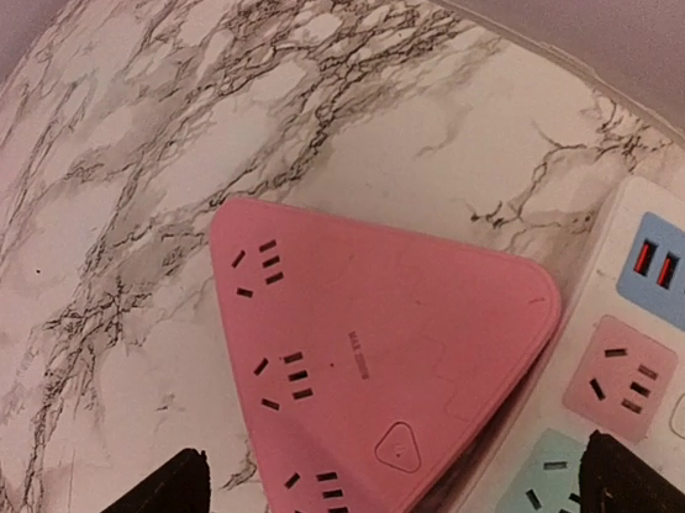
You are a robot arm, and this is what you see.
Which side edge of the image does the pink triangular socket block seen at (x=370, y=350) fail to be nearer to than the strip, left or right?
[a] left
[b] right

b

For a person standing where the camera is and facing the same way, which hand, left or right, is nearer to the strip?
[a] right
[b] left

a

